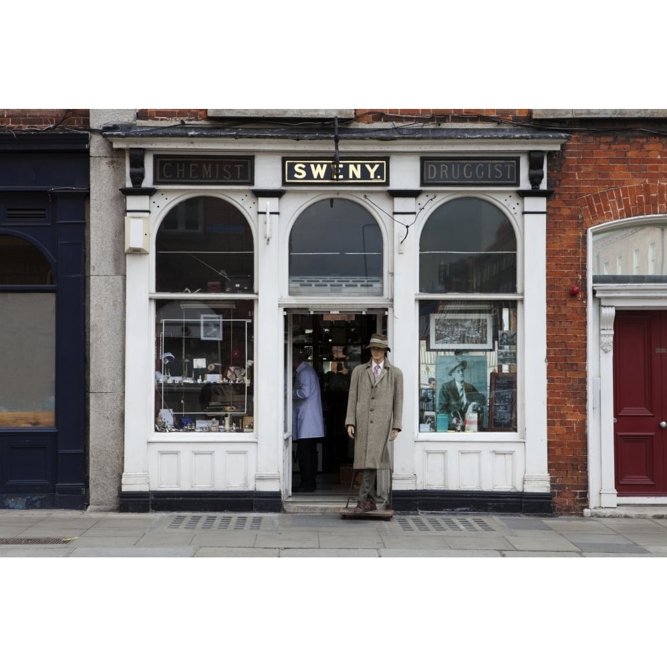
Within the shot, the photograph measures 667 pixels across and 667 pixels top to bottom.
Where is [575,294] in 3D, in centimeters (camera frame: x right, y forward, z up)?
(298, 990, 48)

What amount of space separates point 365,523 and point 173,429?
2669 mm

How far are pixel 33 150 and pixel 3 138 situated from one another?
15.1 inches

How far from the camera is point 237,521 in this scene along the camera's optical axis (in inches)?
369

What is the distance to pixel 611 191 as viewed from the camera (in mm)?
9961

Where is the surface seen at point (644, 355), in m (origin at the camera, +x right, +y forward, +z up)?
(3.94, 10.17, -0.28)

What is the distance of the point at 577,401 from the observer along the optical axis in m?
9.92

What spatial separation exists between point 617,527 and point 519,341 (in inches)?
97.4

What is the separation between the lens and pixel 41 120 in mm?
9937

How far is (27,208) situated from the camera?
10.1m

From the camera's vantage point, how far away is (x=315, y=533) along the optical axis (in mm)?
8828

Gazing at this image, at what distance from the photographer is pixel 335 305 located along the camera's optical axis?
392 inches

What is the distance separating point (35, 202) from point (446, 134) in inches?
204

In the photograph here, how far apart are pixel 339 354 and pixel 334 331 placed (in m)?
0.37

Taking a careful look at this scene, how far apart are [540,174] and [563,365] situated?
2375mm

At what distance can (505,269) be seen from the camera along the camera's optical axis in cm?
1008

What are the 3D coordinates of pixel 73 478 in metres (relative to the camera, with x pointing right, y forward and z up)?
(-3.23, 9.98, -1.80)

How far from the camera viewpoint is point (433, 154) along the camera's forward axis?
9930mm
